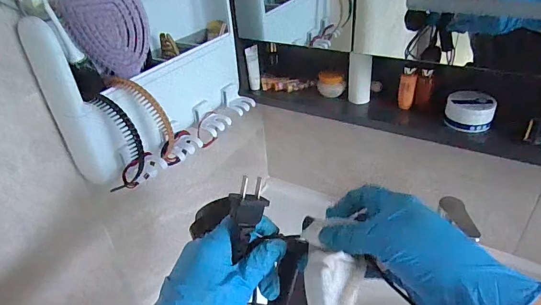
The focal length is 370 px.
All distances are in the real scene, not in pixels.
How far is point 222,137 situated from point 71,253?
0.37m

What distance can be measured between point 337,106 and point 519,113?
0.30 metres

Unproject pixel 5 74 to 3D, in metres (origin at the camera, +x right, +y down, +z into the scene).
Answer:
(-0.305, -0.089, 0.421)

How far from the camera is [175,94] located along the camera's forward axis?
0.55 m

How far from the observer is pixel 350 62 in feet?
2.13

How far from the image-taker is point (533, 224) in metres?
0.70

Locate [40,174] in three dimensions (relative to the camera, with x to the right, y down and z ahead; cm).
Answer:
(-30.6, 3.0, 48.7)

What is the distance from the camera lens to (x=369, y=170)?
84.8 cm

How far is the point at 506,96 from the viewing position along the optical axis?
23.42 inches

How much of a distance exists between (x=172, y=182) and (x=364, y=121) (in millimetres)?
391

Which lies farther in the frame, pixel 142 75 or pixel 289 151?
pixel 289 151

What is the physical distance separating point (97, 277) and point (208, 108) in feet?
1.09

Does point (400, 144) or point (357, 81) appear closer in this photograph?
point (357, 81)

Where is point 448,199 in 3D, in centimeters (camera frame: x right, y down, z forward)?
(33.3, 8.8, 68.6)

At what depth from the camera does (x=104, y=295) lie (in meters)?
0.62

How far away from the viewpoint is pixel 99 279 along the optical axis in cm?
60.7

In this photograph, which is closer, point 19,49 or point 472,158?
point 19,49

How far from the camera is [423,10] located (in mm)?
820

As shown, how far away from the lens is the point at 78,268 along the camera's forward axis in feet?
1.87

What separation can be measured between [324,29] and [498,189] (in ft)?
1.73

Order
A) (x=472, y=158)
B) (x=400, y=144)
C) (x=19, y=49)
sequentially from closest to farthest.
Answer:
(x=19, y=49)
(x=472, y=158)
(x=400, y=144)

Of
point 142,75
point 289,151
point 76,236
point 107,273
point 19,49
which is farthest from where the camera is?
point 289,151

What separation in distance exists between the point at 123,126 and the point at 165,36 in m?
0.19
